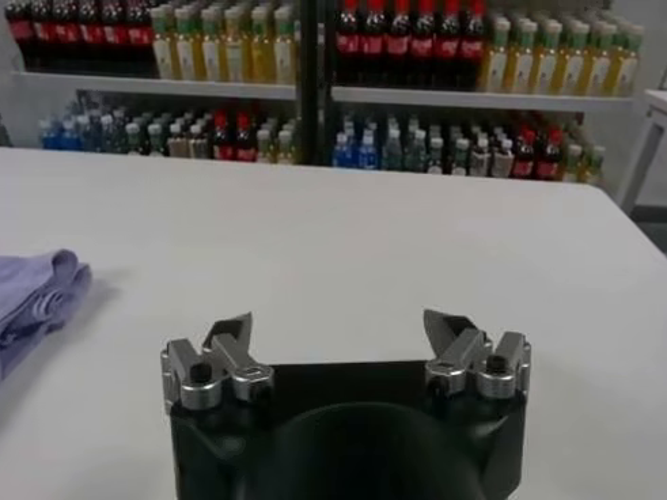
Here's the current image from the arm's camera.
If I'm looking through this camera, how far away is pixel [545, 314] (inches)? about 14.7 inches
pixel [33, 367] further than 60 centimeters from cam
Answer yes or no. no
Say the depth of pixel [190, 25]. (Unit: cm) about 130.2 centimeters
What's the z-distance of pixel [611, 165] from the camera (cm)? about 147.0 centimeters
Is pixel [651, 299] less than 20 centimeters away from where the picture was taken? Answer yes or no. no
